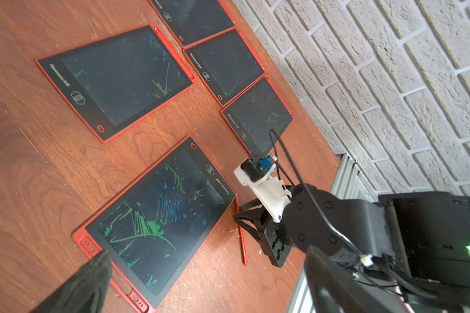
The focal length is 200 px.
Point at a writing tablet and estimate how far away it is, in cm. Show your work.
Pixel: (123, 74)
Edge pixels: (96, 41), (145, 115)
Apparent size = √((145 − 96)² + (115 − 41)²) = 89 px
True size ≈ 14.2 cm
Distance = focal length × true size / apparent size = 200 × 14.2 / 89 = 31.9 cm
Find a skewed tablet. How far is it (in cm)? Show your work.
Pixel: (225, 60)
Edge pixels: (209, 39), (244, 89)
Apparent size = √((244 − 209)² + (89 − 39)²) = 61 px
True size ≈ 13.9 cm
Distance = focal length × true size / apparent size = 200 × 13.9 / 61 = 45.6 cm
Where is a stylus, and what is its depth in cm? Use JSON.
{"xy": [244, 256], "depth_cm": 34.8}
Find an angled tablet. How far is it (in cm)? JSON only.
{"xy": [191, 10], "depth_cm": 46.7}
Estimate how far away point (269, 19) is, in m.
0.558
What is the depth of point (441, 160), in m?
0.488
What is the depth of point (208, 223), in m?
0.334
